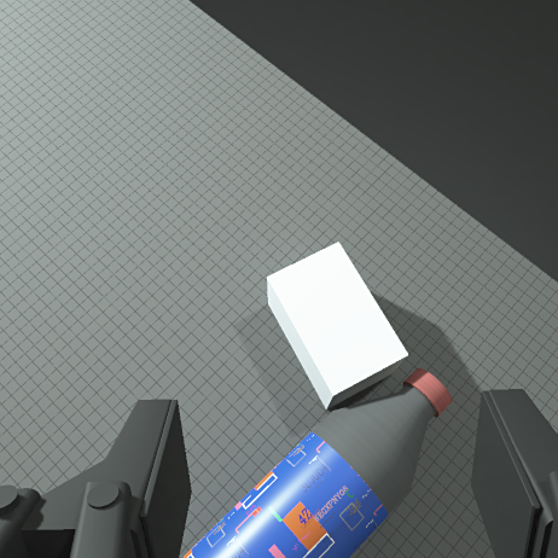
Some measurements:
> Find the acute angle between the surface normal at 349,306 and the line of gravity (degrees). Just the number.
0
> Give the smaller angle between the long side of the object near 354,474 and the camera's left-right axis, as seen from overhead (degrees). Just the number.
43
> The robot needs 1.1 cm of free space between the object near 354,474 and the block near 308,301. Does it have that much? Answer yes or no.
No
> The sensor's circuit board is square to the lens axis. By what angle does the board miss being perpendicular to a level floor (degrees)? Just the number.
69
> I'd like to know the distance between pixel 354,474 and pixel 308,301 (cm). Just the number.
10.9
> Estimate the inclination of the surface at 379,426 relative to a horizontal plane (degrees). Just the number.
30
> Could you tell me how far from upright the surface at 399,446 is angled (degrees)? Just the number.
57
